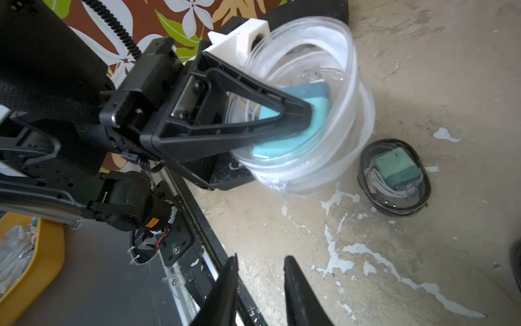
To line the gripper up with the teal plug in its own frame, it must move 7 centimeters up.
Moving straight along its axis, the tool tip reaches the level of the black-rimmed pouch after 16 centimeters.
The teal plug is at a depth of 10 centimeters.
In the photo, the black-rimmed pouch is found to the right of the gripper.
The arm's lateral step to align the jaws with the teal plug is 3 centimeters right.
